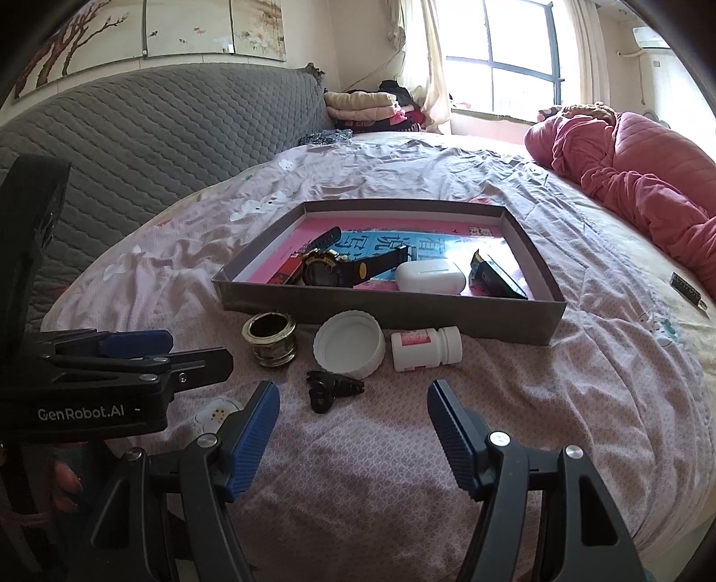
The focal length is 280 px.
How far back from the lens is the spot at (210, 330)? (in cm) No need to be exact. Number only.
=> 23
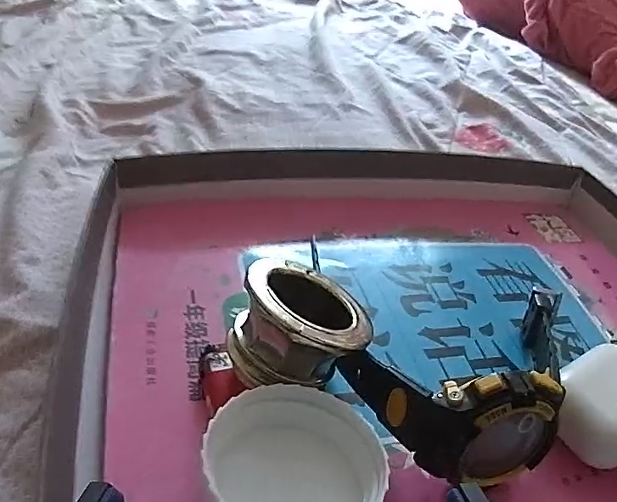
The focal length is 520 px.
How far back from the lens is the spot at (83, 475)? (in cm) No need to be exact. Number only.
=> 13
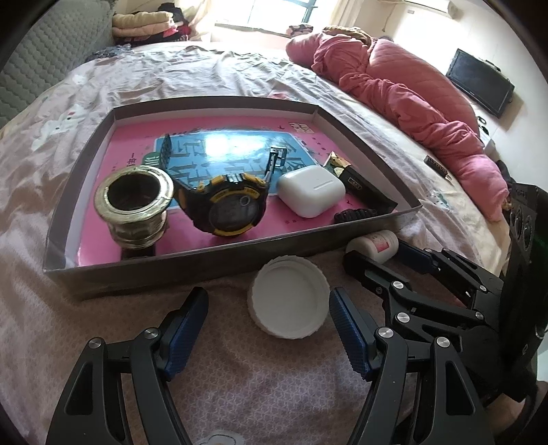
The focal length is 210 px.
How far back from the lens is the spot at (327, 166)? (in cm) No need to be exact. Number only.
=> 21
